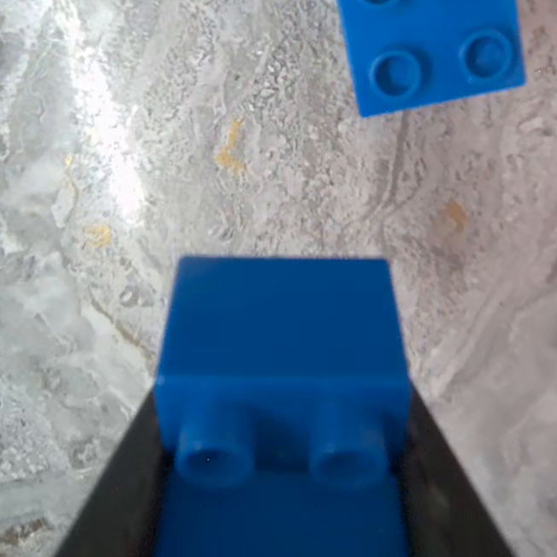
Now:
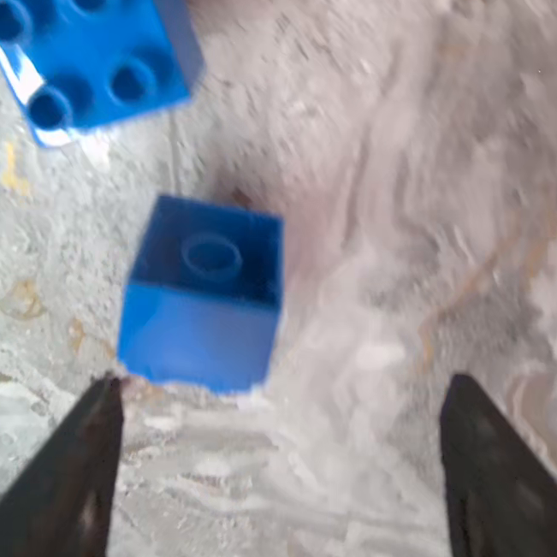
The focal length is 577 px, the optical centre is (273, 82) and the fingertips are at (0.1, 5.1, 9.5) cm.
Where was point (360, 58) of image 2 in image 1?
out of view
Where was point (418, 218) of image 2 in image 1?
out of view
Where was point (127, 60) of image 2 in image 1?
[488, 35]
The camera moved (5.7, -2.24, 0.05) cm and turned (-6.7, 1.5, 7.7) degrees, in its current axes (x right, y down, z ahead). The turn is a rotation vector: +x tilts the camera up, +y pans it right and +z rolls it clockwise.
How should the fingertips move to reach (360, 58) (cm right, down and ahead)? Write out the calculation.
In image 1: out of view, so can't triangulate
Estimated depth ≈ 14.5 cm
Right of the camera = (x - centre x) × depth / focal length = (360 - 273) × 14.5 / 577 = 2.2 cm
Down from the camera = (y - centre y) × depth / focal length = (58 - 82) × 14.5 / 577 = -0.6 cm
From the fingertips = (right, down, depth) - fingertips = (2.2, -0.6, 14.5) - (0.1, 5.1, 9.5) = (2.1, -5.7, 5.0) cm
Between the fingers? no
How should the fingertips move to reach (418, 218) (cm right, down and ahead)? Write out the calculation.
In image 1: out of view, so can't triangulate
Estimated depth ≈ 16.1 cm
Right of the camera ≈ 4.1 cm
Down from the camera ≈ 3.5 cm
From the fingertips = (right, down, depth) - fingertips = (4.1, 3.5, 16.1) - (0.1, 5.1, 9.5) = (4.0, -1.6, 6.6) cm
Between the fingers? no
